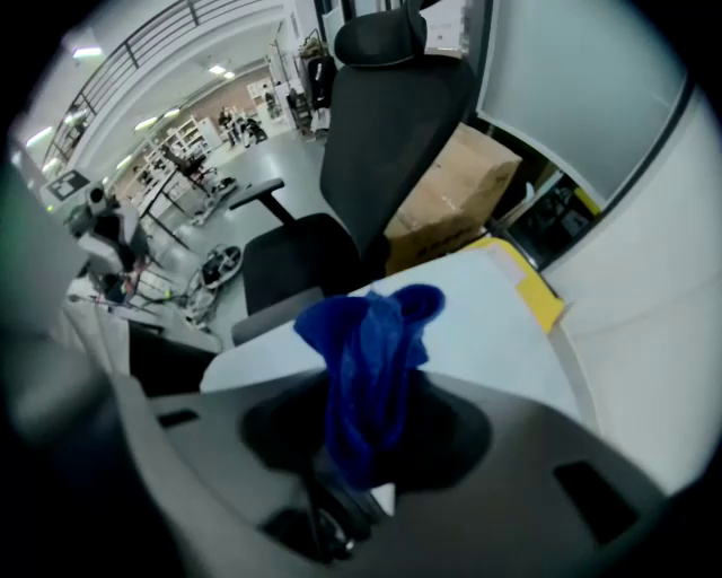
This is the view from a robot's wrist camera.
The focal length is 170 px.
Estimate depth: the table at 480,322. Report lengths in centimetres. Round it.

23 centimetres.

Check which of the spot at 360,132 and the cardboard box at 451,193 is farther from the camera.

The cardboard box at 451,193.

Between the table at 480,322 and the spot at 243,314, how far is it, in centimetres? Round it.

135 centimetres.

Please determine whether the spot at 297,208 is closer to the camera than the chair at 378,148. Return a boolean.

False

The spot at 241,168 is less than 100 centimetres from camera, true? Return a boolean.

False

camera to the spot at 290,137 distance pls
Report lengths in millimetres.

2470 millimetres.

